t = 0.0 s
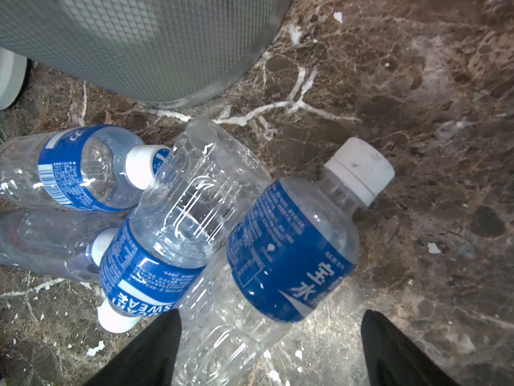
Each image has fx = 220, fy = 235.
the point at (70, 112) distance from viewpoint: 0.257 m.
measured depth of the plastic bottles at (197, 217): 0.125 m.
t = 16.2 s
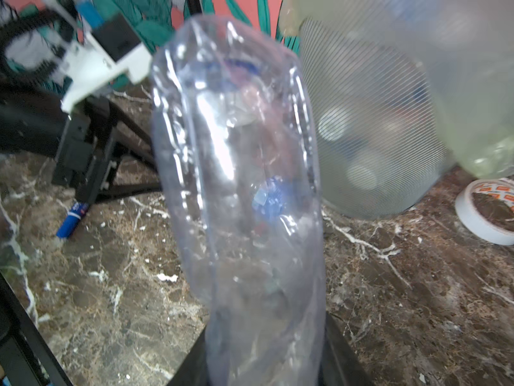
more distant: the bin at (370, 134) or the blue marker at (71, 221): The blue marker.
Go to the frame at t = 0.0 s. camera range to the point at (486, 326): 0.116 m.
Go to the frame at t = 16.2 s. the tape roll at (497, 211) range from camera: 0.307 m.
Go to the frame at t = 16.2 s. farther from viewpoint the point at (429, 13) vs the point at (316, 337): The point at (429, 13).
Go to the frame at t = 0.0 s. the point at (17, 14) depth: 0.098 m.
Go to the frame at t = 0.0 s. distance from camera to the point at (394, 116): 0.137 m.
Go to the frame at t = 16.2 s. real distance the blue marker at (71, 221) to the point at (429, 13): 0.481 m.
